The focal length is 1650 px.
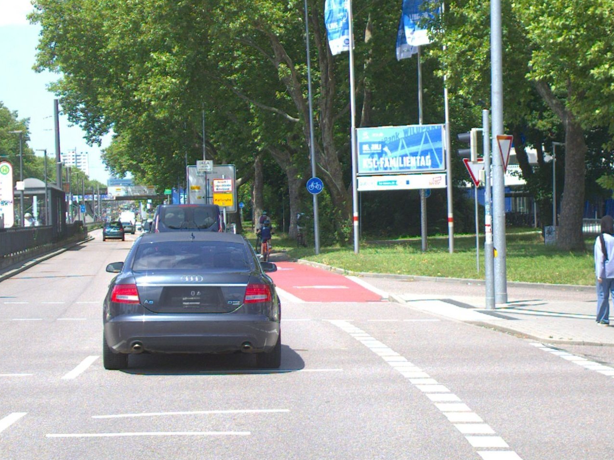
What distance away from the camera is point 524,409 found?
1334 cm

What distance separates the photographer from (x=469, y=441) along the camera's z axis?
11515 millimetres

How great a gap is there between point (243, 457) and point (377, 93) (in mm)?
67961

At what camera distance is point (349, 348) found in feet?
65.5

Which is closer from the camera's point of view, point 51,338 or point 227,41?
point 51,338

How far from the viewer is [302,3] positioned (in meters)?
63.2

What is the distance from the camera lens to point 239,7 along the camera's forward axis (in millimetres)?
58232

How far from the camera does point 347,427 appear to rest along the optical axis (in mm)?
12136

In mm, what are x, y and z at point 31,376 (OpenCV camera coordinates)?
(-2698, 1428, 16113)

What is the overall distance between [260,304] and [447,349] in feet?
14.7

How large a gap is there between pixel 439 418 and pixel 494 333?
33.7ft

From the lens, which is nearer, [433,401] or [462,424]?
[462,424]

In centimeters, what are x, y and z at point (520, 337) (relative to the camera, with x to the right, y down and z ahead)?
(279, 140, 2164)

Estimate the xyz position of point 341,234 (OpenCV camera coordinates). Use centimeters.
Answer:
(139, 17, 6640)

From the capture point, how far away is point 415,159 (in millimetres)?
55414

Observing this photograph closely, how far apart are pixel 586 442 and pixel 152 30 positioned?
185ft

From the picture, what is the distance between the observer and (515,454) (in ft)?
35.5

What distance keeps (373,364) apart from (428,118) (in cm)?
4984

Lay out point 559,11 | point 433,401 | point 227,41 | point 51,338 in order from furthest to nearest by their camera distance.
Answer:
point 227,41 > point 559,11 > point 51,338 > point 433,401

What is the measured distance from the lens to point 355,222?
219 ft

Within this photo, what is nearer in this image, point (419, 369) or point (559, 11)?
point (419, 369)

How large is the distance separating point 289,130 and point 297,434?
64.0 meters

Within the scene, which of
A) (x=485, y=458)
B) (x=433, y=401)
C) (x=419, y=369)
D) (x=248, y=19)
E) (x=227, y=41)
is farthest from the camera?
(x=227, y=41)
